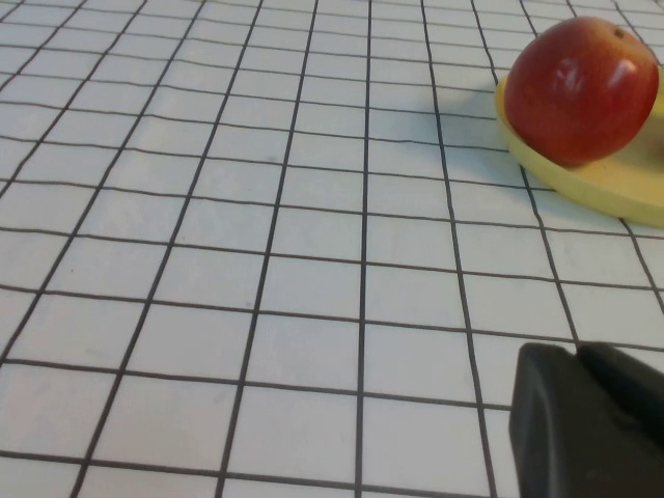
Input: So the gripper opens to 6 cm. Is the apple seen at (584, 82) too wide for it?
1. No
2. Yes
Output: 2.
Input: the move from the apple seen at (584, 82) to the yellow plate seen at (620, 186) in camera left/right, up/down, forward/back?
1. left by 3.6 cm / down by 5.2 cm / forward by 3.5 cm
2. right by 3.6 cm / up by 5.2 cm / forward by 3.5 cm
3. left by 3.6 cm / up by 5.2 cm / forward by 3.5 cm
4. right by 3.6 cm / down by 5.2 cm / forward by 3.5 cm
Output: 4.
